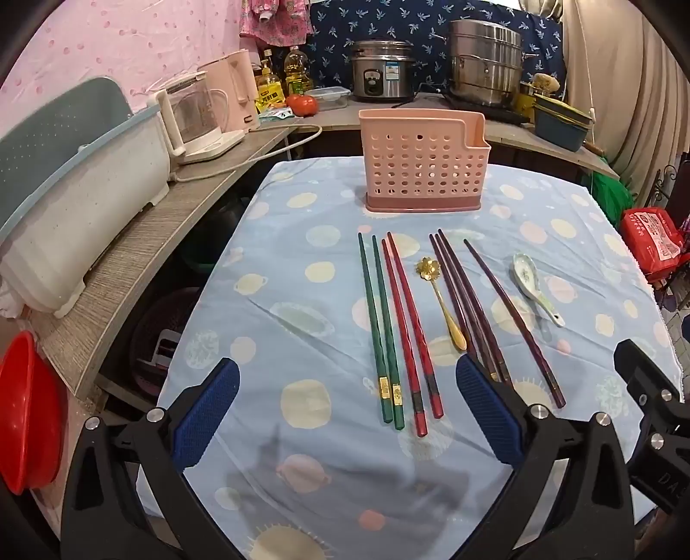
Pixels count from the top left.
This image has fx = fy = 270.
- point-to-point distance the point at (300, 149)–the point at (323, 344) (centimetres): 74.4
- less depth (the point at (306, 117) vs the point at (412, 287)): point at (412, 287)
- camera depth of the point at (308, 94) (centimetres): 78.2
